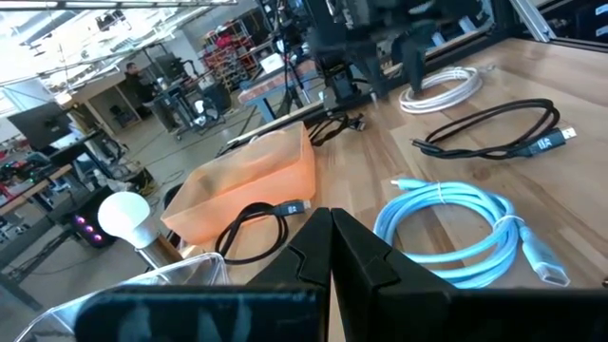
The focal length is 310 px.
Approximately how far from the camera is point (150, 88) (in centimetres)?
493.3

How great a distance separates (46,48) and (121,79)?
970 mm

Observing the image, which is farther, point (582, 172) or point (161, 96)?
point (161, 96)

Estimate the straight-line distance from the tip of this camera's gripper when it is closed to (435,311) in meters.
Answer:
0.069

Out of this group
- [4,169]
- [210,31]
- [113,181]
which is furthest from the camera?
[210,31]

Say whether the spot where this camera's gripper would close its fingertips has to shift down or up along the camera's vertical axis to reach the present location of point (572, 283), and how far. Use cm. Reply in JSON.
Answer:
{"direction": "down", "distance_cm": 5.9}

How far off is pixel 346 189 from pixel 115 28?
5512mm

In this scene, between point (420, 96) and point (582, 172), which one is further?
point (420, 96)

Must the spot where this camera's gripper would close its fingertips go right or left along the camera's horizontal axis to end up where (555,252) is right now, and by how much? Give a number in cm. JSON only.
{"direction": "right", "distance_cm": 18.6}

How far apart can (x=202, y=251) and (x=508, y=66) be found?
0.607 meters

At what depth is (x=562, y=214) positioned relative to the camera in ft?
0.860

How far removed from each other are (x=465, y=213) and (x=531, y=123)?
172 mm

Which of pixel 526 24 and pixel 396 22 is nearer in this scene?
pixel 396 22

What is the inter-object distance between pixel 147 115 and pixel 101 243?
8.365ft

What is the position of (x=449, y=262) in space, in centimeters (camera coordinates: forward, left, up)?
(27.2, -12.8, -7.9)

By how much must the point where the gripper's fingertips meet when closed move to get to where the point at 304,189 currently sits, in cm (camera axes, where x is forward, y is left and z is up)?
(34.7, 1.3, -0.4)

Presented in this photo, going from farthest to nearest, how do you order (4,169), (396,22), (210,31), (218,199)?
(210,31) > (4,169) > (218,199) > (396,22)

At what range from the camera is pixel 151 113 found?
515.1cm

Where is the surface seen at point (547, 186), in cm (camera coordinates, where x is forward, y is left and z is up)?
(29.3, -23.3, -1.2)

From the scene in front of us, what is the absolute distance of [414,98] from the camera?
2.015ft

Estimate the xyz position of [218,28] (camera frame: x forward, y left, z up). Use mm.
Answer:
(4782, 1363, 2265)

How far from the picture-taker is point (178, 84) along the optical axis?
4.972 metres

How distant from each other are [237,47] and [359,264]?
5367 mm

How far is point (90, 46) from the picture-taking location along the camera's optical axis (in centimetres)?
453.2

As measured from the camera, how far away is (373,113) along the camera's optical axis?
64.7 centimetres

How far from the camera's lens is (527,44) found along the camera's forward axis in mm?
592

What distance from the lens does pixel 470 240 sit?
28.2cm
